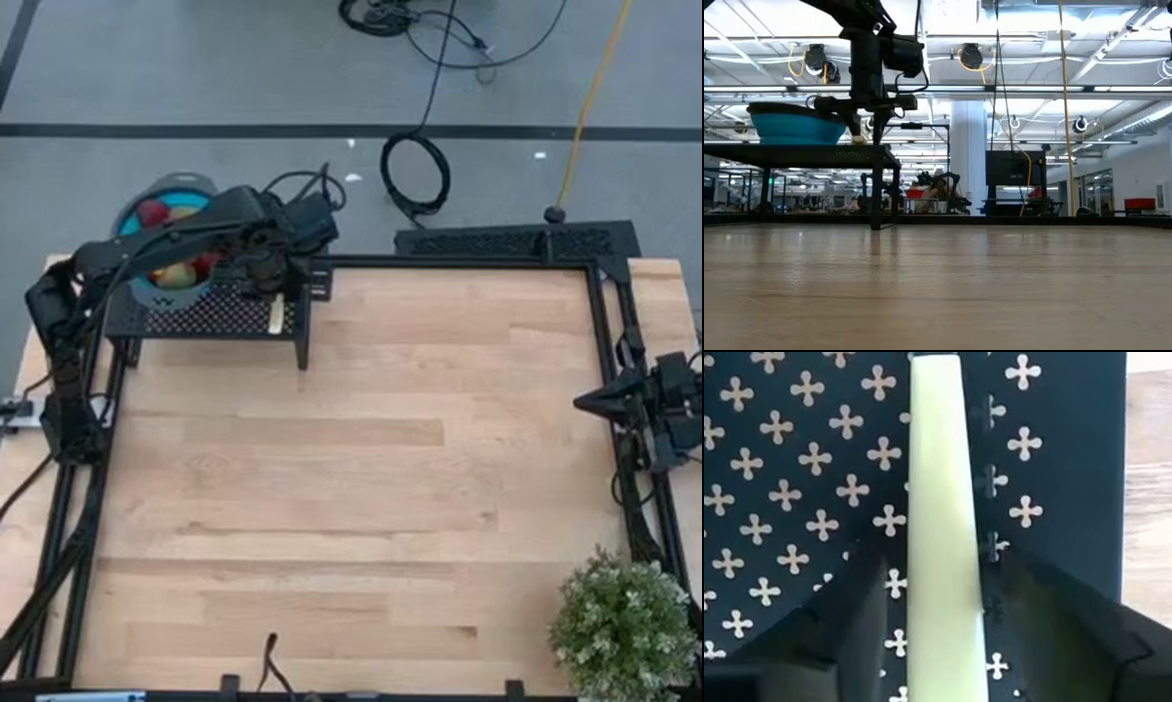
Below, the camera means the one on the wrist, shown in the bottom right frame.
Input: Could you work out how far sideways the hand needs to shift to line up with the pale knife near (936,462)? Give it in centimeters. Leave out the unit. Use signs: + is right.
Output: -0.2
